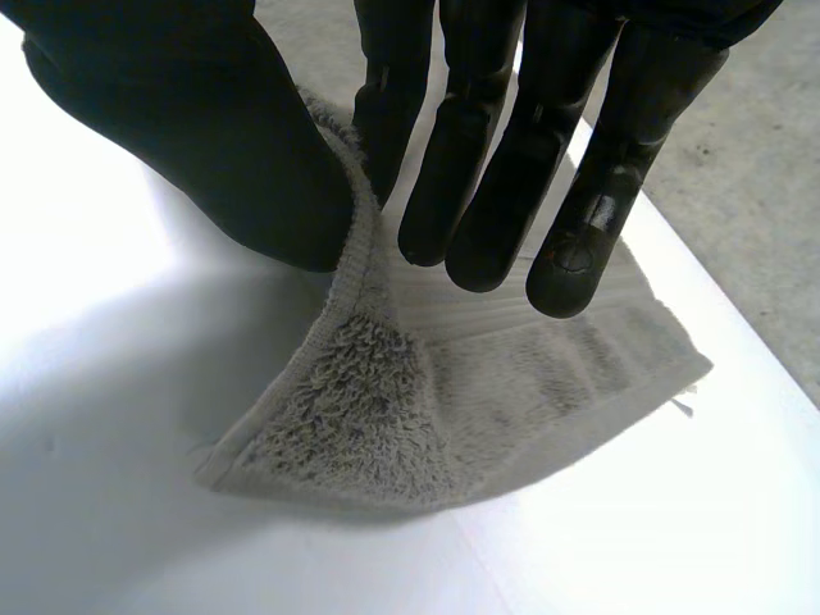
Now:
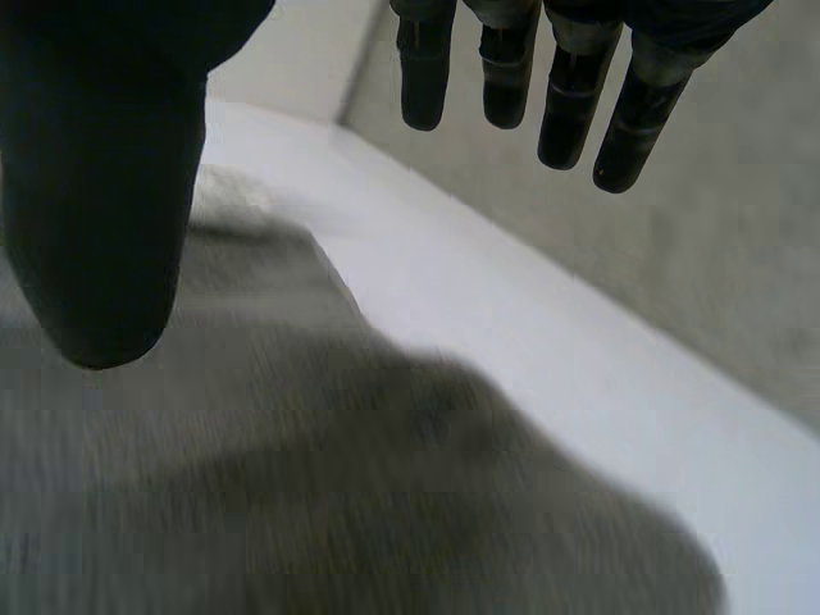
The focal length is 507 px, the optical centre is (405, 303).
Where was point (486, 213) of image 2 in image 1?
out of view
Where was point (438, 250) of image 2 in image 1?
out of view
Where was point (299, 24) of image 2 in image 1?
out of view
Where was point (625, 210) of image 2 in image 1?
out of view
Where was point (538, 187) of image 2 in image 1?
out of view
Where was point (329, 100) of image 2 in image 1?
out of view
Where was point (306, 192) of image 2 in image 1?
out of view
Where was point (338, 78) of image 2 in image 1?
out of view
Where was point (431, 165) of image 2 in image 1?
out of view
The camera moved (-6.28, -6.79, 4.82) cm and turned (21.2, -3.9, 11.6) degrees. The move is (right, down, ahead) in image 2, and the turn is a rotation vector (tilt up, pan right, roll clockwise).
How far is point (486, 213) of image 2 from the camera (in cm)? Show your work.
Match in image 1: out of view, so can't triangulate
Depth by eye ≈ 76.8 cm
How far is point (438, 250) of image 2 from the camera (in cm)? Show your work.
Match in image 1: out of view, so can't triangulate
Depth by eye ≈ 58.9 cm
